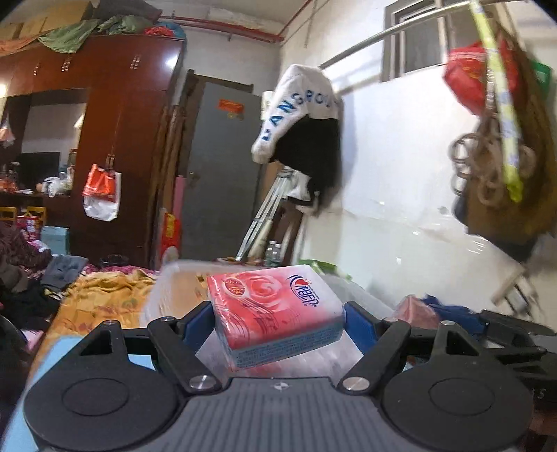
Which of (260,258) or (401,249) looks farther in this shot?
(260,258)

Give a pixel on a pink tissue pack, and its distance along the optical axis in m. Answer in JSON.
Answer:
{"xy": [275, 313], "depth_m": 0.130}

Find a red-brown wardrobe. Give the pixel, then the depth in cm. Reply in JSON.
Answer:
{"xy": [115, 139], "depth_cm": 176.5}

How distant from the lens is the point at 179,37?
173.8 centimetres

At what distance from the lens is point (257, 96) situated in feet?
7.88

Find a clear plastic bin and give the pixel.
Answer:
[174, 288]

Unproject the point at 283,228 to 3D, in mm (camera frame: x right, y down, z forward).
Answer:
(33, -127, 1763)

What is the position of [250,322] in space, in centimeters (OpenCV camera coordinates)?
(-1.4, 3.7, 12.3)

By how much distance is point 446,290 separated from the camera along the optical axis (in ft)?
2.28

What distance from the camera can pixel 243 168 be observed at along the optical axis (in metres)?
2.57

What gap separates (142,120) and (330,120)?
5.223 ft

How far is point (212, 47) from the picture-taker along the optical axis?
7.317 feet

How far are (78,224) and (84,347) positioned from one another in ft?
7.99

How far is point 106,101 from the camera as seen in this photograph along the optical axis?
5.333ft

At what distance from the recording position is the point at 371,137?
3.570ft

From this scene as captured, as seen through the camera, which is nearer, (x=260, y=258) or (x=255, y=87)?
(x=260, y=258)

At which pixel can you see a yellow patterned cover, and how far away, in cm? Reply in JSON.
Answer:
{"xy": [101, 299], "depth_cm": 82.3}

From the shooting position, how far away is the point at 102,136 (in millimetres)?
1707

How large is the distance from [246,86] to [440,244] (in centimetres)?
262.0

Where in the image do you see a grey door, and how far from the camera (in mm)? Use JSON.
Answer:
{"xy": [222, 167], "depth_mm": 2486}

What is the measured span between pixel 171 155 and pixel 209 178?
453 mm

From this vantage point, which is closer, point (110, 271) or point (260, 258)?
point (110, 271)
